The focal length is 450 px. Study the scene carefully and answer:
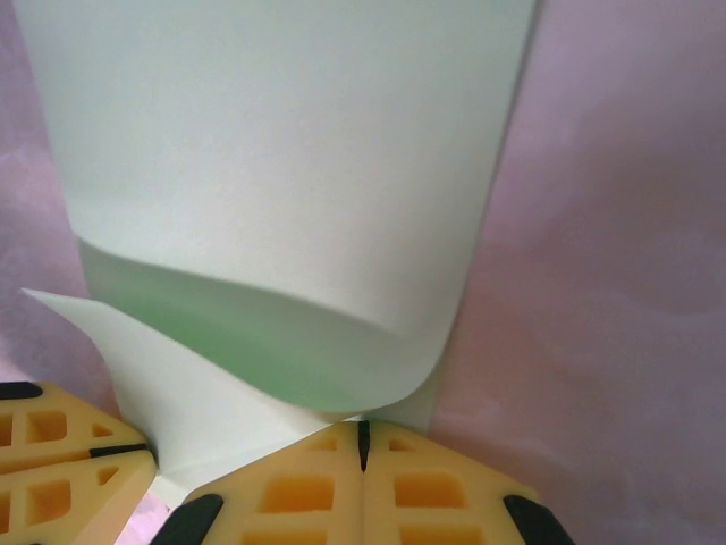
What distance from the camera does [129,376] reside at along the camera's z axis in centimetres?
13.3

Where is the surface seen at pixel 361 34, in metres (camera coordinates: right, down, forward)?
(0.000, -0.037, 0.067)

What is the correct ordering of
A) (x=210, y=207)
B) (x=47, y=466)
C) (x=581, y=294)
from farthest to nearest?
(x=47, y=466), (x=210, y=207), (x=581, y=294)

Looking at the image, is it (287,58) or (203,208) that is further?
(203,208)

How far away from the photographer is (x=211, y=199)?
0.094 m

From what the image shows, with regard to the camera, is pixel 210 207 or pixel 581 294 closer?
pixel 581 294

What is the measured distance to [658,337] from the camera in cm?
6.1

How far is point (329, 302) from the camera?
87 millimetres

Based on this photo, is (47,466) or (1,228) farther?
(1,228)

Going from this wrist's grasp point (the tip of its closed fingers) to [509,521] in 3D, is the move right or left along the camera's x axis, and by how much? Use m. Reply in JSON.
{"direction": "right", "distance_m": 0.018}

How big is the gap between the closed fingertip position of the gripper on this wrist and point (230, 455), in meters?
0.047

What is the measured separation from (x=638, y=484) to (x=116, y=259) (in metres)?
0.125

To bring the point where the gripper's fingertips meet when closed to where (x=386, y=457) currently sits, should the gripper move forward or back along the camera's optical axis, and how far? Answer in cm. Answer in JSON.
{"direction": "back", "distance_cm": 1.9}

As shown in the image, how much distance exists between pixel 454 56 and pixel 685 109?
2.9cm

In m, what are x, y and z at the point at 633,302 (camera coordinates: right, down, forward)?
(0.037, 0.003, 0.061)

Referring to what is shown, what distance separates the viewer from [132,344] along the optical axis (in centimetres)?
12.6

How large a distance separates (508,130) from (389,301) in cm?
3.5

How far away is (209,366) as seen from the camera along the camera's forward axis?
112mm

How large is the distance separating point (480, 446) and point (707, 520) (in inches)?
1.34

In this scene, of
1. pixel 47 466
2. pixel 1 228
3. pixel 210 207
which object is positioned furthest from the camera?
pixel 1 228

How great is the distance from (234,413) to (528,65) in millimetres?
99

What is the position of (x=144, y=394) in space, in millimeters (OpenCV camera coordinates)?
(-65, 35, 132)

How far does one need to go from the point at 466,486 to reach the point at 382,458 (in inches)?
0.57

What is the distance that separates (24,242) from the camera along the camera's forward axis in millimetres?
142

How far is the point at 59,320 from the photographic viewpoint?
0.486 feet

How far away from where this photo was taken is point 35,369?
172 mm

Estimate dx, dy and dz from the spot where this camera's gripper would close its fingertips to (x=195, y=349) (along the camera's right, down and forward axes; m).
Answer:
(-0.043, -0.017, 0.019)
